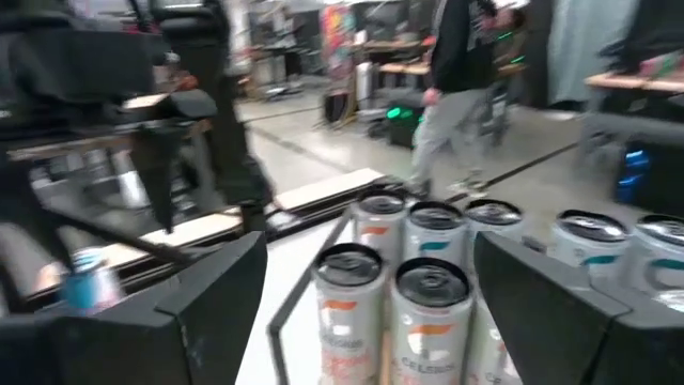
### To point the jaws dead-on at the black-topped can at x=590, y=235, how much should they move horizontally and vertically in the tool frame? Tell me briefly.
Go 0.199 m right and 0.082 m down.

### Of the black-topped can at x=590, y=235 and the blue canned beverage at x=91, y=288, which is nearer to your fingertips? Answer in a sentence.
If you compare the black-topped can at x=590, y=235 and the blue canned beverage at x=91, y=288, the one nearest the gripper jaws is the black-topped can.

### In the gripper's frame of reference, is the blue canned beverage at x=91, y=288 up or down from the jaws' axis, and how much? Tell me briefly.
You'd move 0.185 m down.

